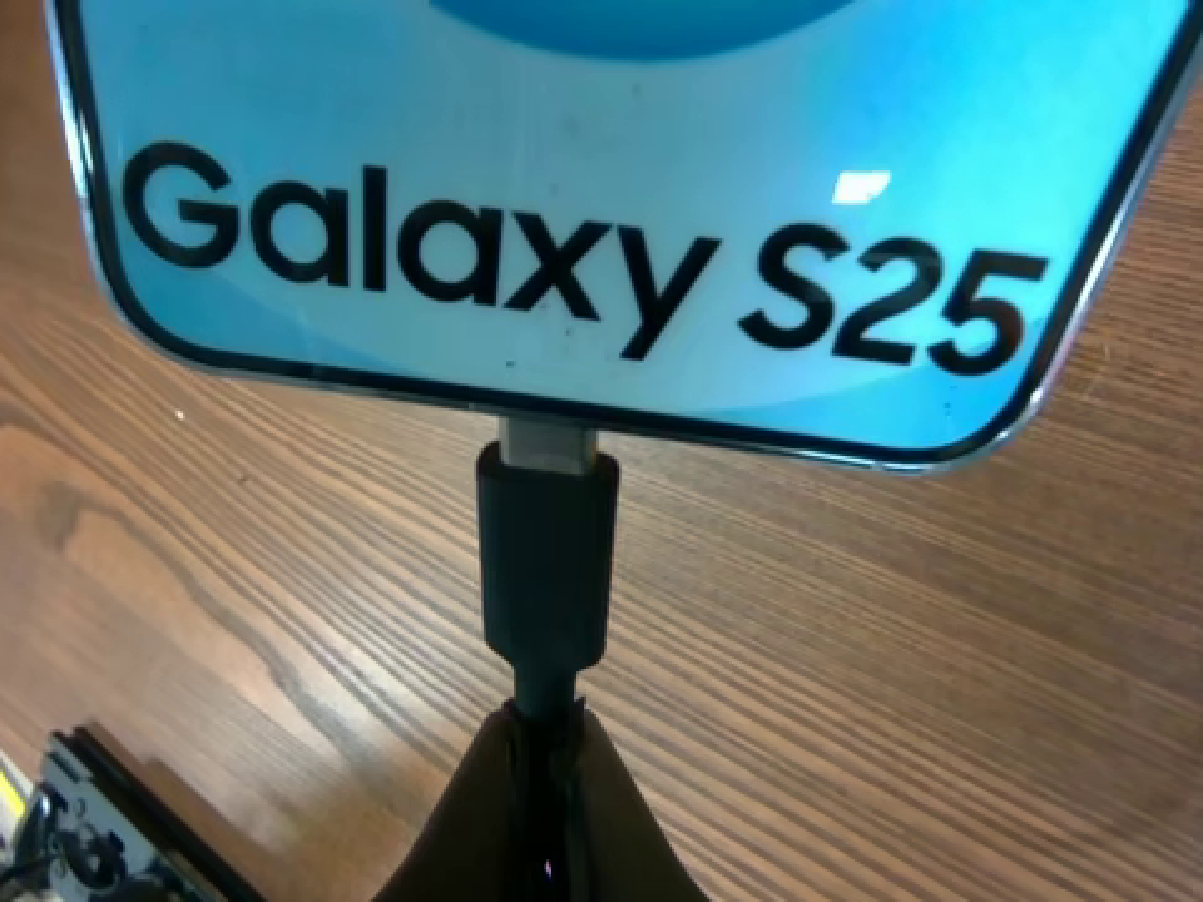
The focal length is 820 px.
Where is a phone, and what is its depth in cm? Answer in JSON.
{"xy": [697, 221], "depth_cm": 5.1}
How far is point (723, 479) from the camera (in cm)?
31.0
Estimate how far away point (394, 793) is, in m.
0.37
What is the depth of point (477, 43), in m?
0.05
